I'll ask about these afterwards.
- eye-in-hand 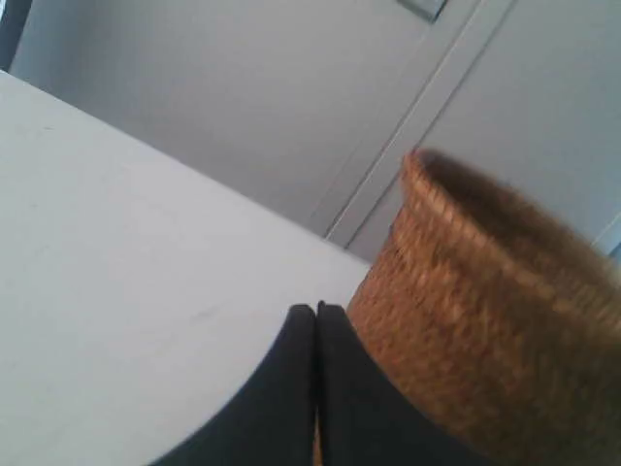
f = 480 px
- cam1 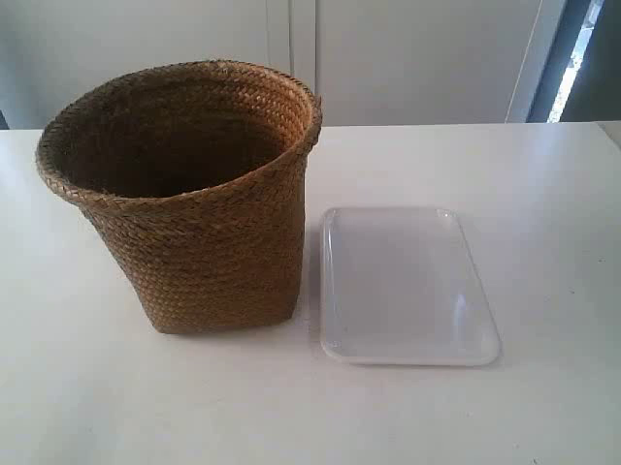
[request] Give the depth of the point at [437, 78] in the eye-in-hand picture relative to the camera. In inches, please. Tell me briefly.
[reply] Somewhere near 34.3 inches.
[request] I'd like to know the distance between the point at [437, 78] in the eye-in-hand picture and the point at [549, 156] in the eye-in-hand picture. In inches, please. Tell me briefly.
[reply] approx 9.9 inches
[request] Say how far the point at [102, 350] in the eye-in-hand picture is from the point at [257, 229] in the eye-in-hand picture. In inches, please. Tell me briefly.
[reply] 15.3 inches
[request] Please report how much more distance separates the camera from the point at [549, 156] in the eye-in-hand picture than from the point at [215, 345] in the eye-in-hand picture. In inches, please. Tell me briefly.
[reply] 17.6 inches.
